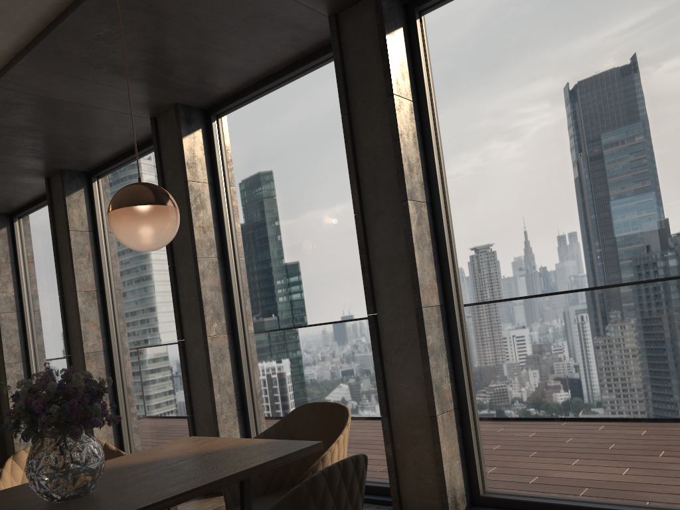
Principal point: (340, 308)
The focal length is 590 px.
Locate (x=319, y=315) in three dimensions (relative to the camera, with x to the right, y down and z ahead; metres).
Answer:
(-0.15, 0.05, 4.11)

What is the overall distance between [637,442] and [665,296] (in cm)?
72

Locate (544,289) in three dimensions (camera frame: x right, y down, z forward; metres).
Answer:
(1.08, -0.10, 3.10)

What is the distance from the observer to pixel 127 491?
172 centimetres

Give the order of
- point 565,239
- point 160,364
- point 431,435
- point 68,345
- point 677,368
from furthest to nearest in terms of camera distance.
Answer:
point 68,345, point 160,364, point 431,435, point 565,239, point 677,368

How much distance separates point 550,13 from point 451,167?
90 centimetres

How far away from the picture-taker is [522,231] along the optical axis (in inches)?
124

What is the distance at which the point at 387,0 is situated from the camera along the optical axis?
3.32m

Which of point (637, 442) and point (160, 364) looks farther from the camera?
point (160, 364)

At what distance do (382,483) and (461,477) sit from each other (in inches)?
27.0

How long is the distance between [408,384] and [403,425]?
0.25m

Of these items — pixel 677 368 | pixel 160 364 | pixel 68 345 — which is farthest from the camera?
pixel 68 345

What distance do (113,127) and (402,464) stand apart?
11.6 feet

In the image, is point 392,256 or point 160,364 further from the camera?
point 160,364

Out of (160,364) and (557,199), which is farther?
(160,364)

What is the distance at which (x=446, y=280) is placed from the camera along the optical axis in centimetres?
341

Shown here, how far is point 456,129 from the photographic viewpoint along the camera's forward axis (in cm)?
336

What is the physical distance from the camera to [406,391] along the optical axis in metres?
3.37

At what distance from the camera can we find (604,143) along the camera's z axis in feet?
9.39

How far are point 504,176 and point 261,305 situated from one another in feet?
6.85

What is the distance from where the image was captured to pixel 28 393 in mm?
1660

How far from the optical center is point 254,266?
4.50m

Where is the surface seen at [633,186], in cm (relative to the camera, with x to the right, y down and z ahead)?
(140, -58, 279)
